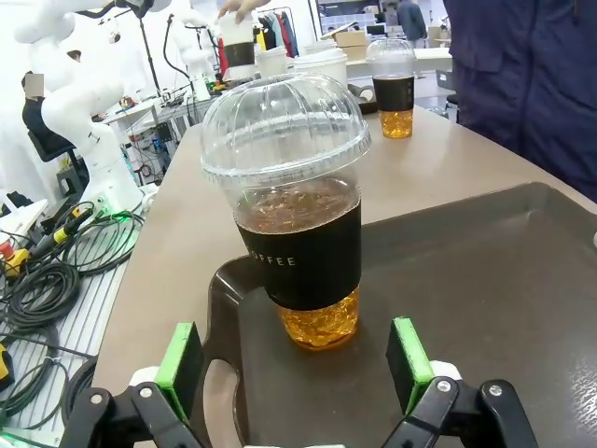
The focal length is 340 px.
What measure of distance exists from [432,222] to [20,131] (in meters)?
3.706

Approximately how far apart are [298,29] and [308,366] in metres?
5.125

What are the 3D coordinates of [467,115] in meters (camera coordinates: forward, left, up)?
(0.600, -0.343, 0.239)

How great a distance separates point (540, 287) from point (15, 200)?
3.070 meters

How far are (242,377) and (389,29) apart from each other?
258.71 inches

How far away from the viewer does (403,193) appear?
0.411 metres

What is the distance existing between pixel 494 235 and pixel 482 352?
14.8cm

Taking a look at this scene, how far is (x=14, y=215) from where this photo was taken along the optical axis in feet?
2.995

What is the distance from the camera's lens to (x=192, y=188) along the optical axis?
546 mm

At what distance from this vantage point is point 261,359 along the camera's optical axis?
23.7 cm

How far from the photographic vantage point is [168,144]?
239.4 centimetres

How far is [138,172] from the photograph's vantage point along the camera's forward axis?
2.561 metres

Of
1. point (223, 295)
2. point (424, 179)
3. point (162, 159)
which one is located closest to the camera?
point (223, 295)

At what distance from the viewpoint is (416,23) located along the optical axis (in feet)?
16.275

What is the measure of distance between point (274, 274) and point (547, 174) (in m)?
0.443

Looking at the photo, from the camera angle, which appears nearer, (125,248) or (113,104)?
(125,248)

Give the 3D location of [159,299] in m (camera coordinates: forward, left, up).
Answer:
(0.320, 0.143, -0.068)

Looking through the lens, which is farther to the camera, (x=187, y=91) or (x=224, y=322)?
(x=187, y=91)

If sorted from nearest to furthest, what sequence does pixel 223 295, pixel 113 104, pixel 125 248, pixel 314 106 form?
pixel 314 106, pixel 223 295, pixel 125 248, pixel 113 104

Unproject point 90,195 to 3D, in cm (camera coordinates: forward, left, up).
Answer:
(79.8, 56.8, 10.1)

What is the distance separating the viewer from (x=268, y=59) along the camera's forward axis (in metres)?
0.801

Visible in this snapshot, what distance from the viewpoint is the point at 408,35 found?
17.031 feet

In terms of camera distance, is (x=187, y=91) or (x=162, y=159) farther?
(x=162, y=159)
